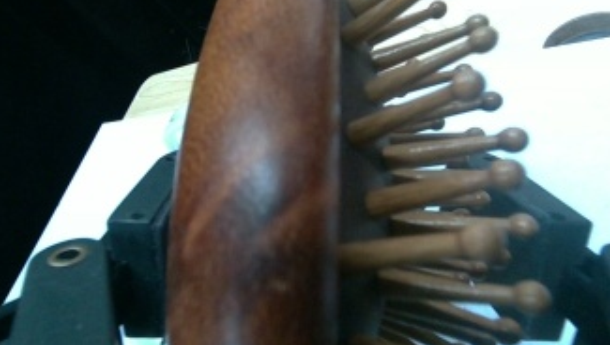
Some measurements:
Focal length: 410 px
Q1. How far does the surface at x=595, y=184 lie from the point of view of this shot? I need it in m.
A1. I'd say 0.195 m.

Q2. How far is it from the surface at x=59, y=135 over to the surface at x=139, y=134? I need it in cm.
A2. About 86.1 cm, straight-line.

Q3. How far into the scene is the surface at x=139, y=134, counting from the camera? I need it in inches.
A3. Roughly 18.8 in.

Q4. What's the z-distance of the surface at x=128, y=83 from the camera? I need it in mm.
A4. 1321 mm from the camera.

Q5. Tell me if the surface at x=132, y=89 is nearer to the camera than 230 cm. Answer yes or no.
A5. Yes

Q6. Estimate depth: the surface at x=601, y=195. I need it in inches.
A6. 7.5 in or so.

